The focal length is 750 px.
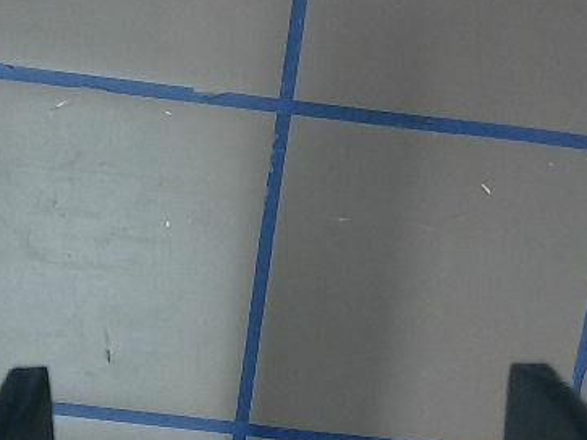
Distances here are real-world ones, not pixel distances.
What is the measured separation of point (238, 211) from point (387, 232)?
0.351ft

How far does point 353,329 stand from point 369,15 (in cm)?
22.0

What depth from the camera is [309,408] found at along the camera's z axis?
21.49 inches

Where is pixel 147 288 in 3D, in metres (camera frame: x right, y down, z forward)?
(-0.102, 0.048, 0.519)

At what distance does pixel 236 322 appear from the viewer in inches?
20.81

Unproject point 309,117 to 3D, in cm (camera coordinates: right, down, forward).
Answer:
(1.1, -7.1, 51.9)

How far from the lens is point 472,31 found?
53.0 centimetres

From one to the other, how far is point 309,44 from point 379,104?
0.209 ft

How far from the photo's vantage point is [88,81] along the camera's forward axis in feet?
1.622

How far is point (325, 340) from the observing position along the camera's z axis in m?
0.542

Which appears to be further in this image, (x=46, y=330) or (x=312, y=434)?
(x=312, y=434)

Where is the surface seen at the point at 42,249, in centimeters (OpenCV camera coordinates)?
(-17.4, 2.1, 50.7)

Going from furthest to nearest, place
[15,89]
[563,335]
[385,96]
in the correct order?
[563,335], [385,96], [15,89]

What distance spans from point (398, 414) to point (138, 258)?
0.718 ft

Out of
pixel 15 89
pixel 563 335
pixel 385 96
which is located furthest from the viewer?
pixel 563 335

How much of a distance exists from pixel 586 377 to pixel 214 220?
292mm

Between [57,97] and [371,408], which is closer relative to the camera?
[57,97]

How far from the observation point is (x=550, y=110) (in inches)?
21.36

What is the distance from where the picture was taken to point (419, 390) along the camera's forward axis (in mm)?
554

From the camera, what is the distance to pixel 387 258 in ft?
1.775

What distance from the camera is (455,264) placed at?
0.547 m

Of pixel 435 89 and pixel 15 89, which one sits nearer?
pixel 15 89

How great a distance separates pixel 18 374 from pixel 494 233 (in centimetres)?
45.8
